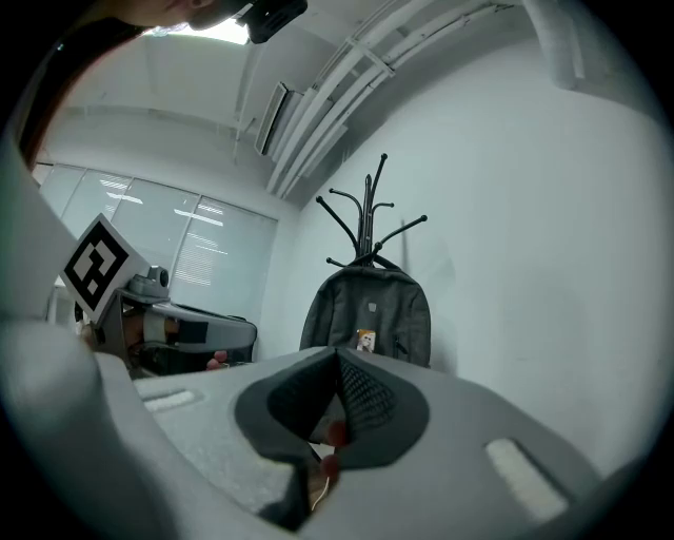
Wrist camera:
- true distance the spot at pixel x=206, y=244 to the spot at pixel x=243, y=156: 4.9 ft
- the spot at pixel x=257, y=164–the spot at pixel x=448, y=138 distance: 8.5 ft
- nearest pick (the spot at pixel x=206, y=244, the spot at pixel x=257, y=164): the spot at pixel x=206, y=244
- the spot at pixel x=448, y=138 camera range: 1.9 ft
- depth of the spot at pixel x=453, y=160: 1.8 ft
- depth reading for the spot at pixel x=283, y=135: 4.5 ft
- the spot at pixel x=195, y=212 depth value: 5.1 ft
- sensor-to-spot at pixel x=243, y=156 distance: 6.5 ft
